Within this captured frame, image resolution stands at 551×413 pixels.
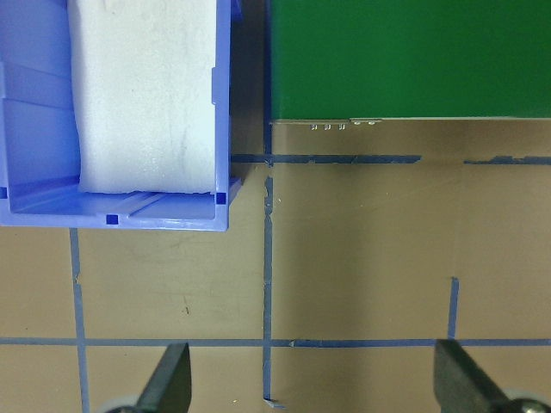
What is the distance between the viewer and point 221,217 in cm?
35.4

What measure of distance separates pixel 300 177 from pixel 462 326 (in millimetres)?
296

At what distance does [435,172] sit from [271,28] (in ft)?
0.840

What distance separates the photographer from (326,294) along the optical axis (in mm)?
521

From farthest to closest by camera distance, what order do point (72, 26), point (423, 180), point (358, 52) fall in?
1. point (423, 180)
2. point (72, 26)
3. point (358, 52)

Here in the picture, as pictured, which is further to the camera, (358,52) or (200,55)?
(200,55)

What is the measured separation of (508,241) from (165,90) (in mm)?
455

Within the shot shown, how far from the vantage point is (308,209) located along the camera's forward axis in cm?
49.7

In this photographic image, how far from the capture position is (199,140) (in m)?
0.448

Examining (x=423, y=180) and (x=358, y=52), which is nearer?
(x=358, y=52)

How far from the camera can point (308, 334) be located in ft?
1.743

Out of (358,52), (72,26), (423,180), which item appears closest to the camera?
(358,52)

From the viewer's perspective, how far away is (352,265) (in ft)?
1.686

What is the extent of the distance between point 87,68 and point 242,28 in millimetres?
174

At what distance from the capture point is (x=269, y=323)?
52.7 cm

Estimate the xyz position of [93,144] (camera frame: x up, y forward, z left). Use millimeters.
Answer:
(68, 448, 211)

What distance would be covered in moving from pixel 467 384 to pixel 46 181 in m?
0.420

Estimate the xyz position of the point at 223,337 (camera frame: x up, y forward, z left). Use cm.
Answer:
(-17.3, 52.9, 7.8)

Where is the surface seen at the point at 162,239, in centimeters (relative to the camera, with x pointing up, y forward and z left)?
(-4.2, 50.1, 15.0)

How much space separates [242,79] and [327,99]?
0.372ft

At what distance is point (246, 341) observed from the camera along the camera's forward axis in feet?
1.740

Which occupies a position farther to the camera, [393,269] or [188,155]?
[393,269]

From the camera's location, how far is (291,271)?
1.684 feet
